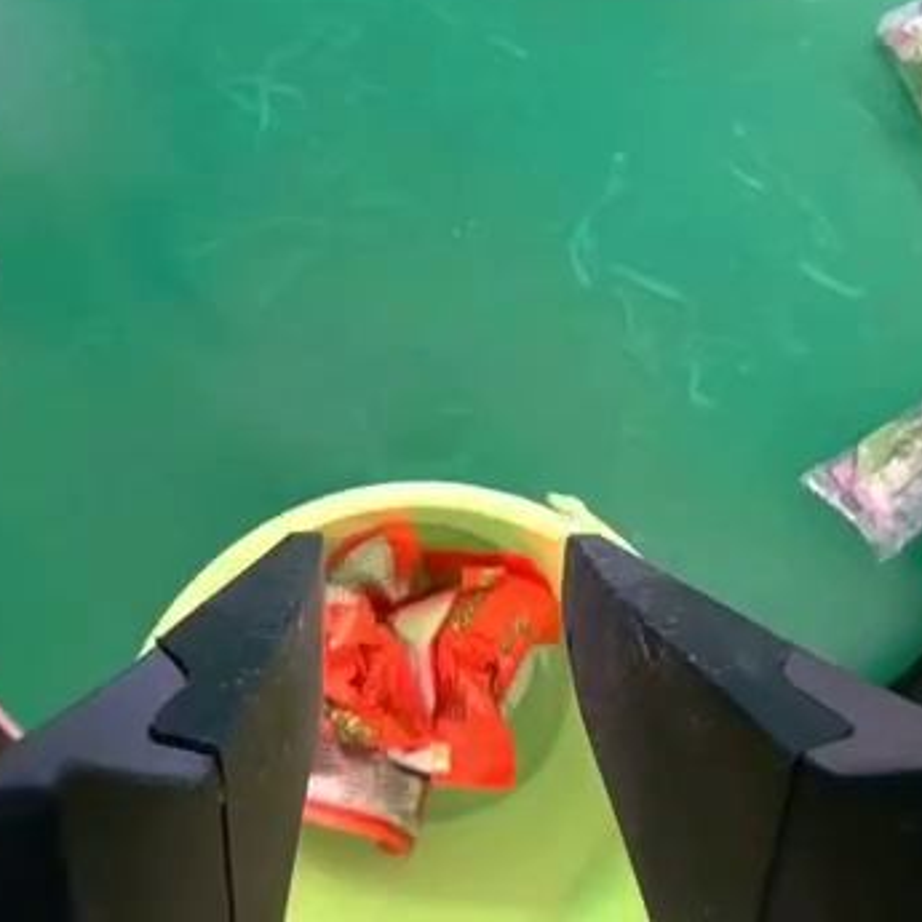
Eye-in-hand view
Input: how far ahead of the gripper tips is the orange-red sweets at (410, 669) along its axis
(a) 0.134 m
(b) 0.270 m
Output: (a)
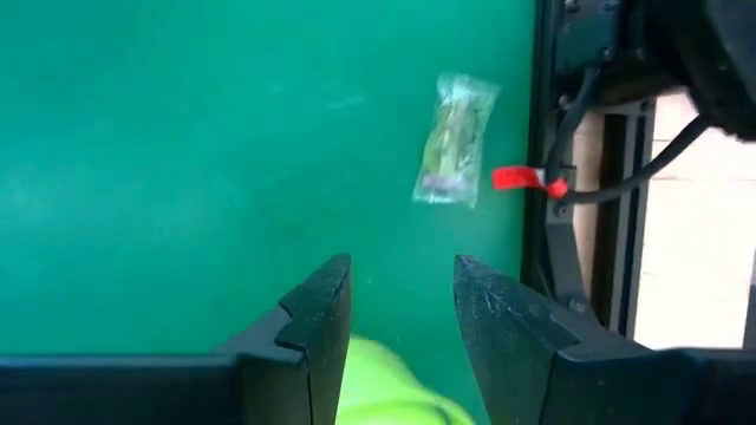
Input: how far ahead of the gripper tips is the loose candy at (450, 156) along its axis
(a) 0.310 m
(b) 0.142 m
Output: (b)
